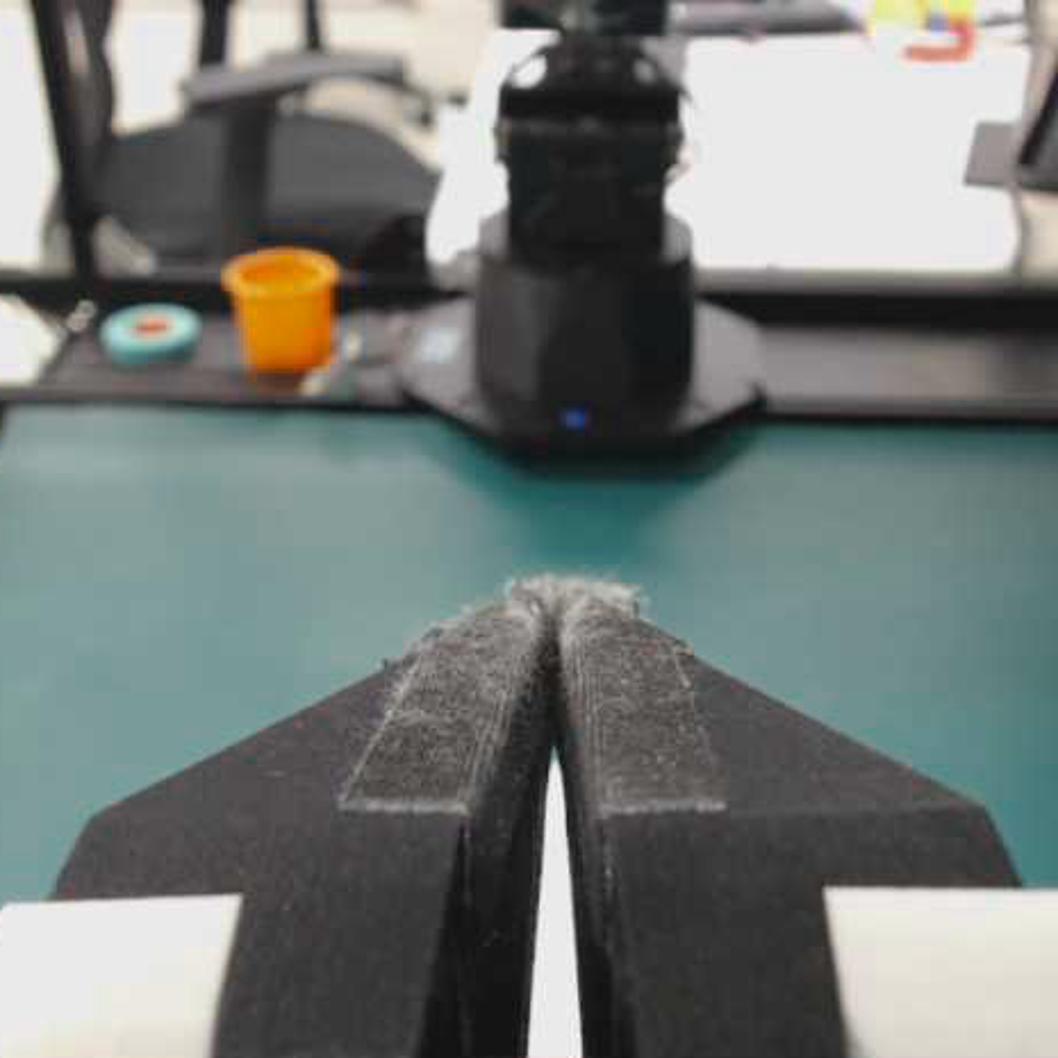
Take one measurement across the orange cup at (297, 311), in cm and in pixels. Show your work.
Real span ≈ 5.2 cm
Opposite edges: (233, 311), (333, 311)
Span in pixels = 333 − 233 = 100 px
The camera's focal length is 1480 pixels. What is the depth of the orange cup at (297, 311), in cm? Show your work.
Distance from the camera = focal length × real span / span in pixels = 1480 × 5.2 / 100 = 77.0 cm
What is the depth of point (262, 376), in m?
0.792
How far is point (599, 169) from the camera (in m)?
0.660
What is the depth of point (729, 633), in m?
0.625
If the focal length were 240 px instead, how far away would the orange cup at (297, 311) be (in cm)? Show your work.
Distance from the camera = focal length × real span / span in pixels = 240 × 5.2 / 100 = 12.5 cm
